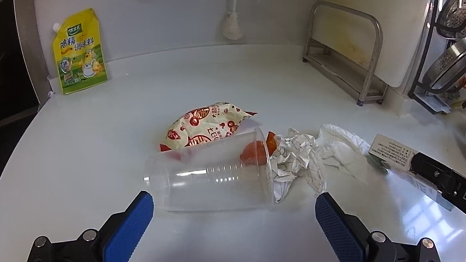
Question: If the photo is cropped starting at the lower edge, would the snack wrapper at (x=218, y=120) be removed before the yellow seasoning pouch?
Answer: Yes.

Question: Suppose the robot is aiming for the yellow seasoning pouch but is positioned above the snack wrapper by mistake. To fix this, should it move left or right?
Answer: Left.

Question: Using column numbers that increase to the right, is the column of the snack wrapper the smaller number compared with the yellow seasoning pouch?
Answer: No.

